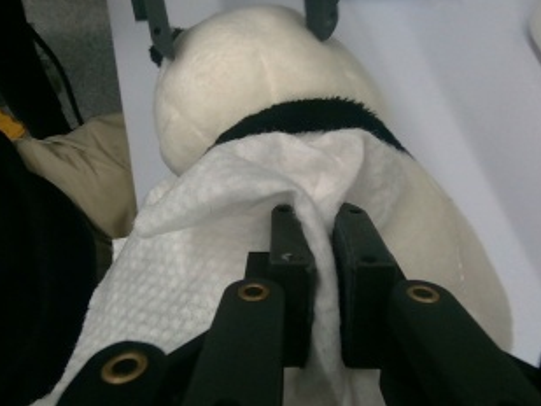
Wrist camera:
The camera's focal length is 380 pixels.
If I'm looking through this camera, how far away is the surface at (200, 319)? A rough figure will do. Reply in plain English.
From the lens, the surface at (200, 319) is about 10 cm away.

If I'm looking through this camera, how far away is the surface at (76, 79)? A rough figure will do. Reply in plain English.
From the lens, the surface at (76, 79) is about 119 cm away.

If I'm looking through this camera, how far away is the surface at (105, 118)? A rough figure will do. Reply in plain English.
From the lens, the surface at (105, 118) is about 42 cm away.

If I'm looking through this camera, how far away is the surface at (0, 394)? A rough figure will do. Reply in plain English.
From the lens, the surface at (0, 394) is about 29 cm away.

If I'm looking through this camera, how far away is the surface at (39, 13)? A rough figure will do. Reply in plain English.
From the lens, the surface at (39, 13) is about 133 cm away.

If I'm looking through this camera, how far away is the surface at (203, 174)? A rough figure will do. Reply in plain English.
From the lens, the surface at (203, 174) is about 11 cm away.

